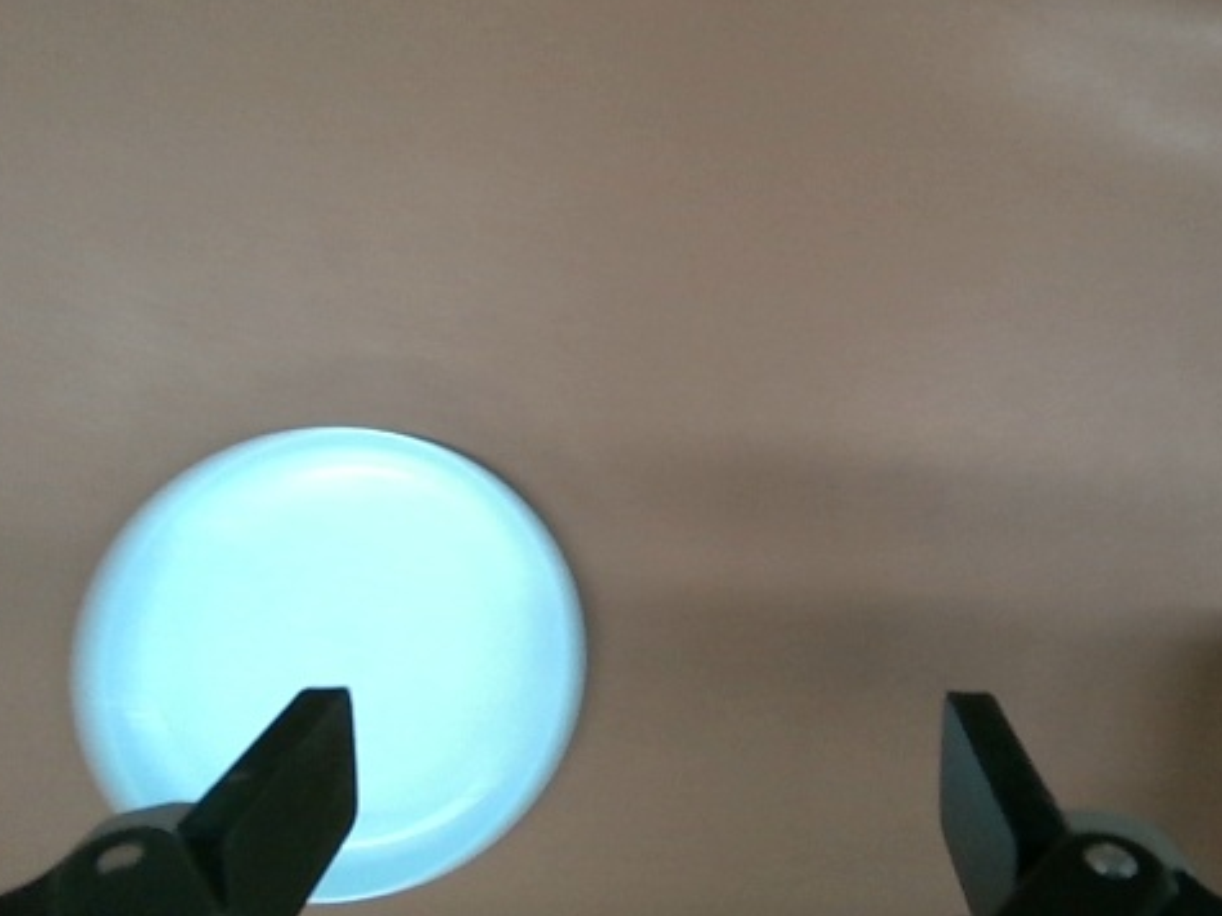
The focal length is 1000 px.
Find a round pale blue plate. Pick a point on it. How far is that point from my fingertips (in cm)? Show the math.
Where the fingertips would meet: at (647, 748), depth ≈ 16.4 cm
Round pale blue plate: at (361, 559), depth ≈ 40.3 cm
Ahead = object depth - fingertip depth = 40.3 - 16.4 = 23.9 cm
Right of the fingertips ≈ -13.1 cm
Down from the fingertips ≈ 1.4 cm
Straight-line distance = √(ahead² + right² + down²) = √(23.9² + (-13.1)² + 1.4²) = 27.3 cm
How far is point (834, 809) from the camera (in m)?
0.436
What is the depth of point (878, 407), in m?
0.449
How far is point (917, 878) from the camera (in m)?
0.441
